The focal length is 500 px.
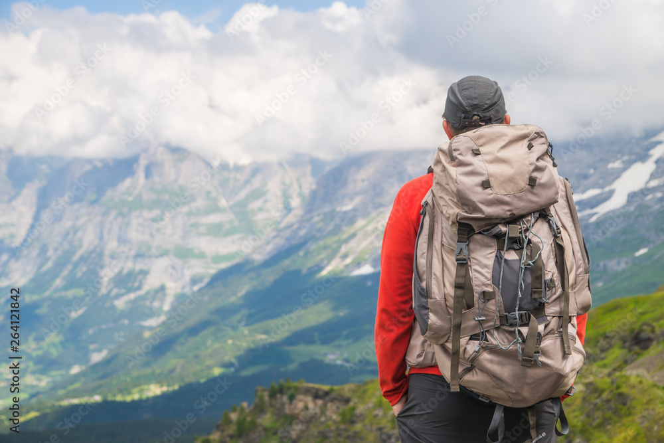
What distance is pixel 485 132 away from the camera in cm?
448

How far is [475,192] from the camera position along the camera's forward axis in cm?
423

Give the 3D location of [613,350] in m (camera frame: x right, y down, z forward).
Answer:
(30.88, 14.14, 54.44)

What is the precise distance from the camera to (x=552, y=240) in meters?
4.44

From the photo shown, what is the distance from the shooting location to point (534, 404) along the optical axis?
15.4 feet

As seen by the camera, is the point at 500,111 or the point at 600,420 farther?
the point at 600,420

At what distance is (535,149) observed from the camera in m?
4.51

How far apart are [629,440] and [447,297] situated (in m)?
20.6

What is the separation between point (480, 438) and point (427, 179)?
8.38 ft

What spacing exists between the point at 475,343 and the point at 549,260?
990mm

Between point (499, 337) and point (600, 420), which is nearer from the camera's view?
point (499, 337)

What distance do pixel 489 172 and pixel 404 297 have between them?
151 cm

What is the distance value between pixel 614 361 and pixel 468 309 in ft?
174

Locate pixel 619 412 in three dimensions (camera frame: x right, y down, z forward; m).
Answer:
(15.48, 10.27, 26.72)

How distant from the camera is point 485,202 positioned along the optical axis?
4199 millimetres

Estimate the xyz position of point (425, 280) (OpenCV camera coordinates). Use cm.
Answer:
(85, 54, 454)

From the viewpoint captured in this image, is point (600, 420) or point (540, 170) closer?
point (540, 170)

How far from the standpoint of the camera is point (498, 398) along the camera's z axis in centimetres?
447

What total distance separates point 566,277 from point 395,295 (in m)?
1.57

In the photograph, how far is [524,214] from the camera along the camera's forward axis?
4363mm

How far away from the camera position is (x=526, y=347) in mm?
4234
